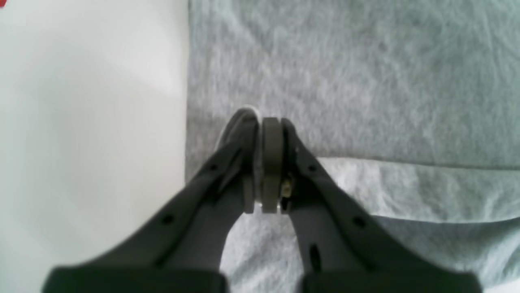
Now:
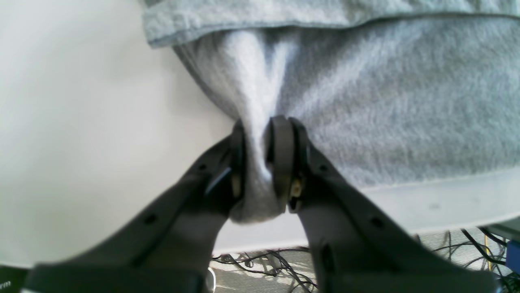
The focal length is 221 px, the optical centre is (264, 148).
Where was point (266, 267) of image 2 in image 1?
out of view
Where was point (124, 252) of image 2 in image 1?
on the gripper
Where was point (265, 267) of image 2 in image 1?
out of view
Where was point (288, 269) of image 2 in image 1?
out of view
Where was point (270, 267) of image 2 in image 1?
out of view
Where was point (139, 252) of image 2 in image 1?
on the gripper
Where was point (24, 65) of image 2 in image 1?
out of view
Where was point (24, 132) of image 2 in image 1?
out of view
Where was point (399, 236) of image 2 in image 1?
on the gripper
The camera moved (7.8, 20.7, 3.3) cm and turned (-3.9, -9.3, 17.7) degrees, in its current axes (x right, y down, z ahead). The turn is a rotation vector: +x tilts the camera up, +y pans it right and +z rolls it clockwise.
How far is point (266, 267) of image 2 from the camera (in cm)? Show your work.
Same point in image 1: out of view, so can't triangulate
Depth by eye ≈ 81.8 cm
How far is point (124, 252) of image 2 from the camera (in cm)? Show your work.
Same point in image 1: it moves with the camera, so can't triangulate
Depth by eye ≈ 5.1 cm
